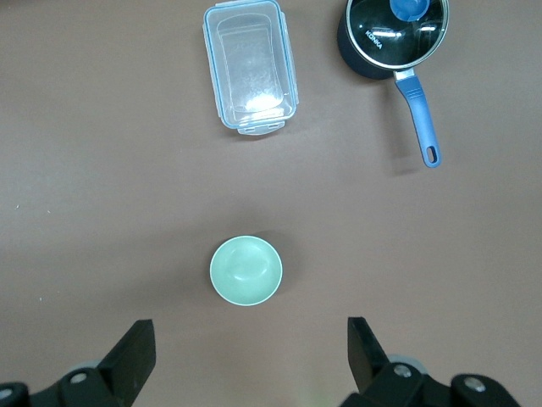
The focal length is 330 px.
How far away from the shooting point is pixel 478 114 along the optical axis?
635 mm

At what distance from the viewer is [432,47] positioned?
21.19 inches

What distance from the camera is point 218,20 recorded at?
556mm

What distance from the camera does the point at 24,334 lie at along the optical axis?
0.66 m

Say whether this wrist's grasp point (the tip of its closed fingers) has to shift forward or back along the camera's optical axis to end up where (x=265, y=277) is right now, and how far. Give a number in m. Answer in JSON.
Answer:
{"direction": "forward", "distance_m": 0.484}

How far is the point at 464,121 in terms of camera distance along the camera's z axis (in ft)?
2.08

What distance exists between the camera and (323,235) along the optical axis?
65.4 centimetres

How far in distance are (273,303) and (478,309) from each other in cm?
43.0

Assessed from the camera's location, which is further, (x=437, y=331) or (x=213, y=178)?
(x=437, y=331)

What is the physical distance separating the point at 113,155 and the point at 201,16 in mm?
308

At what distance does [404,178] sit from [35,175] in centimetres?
71.7

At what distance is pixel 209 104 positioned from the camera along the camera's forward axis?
61.9 cm

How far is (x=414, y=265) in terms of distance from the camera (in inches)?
26.23

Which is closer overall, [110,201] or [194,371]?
[110,201]

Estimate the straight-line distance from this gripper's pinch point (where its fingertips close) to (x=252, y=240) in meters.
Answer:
0.48

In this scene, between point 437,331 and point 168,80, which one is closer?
point 168,80

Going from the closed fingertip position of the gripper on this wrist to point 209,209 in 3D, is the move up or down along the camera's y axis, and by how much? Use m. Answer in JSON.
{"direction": "up", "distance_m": 0.050}

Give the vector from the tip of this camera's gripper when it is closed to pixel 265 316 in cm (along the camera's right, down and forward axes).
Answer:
(-0.5, 16.9, 50.7)

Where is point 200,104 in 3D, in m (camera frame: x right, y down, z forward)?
(-0.138, -0.189, 0.619)

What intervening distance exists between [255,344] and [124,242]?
33.6cm

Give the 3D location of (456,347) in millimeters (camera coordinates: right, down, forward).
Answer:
(388, 302, 689)

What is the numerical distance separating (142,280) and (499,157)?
75.2cm

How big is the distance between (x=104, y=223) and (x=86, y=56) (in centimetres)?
31.4

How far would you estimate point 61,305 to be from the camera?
0.66m

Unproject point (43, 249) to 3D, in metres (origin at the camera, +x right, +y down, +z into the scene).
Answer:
(-0.453, 0.089, 0.641)
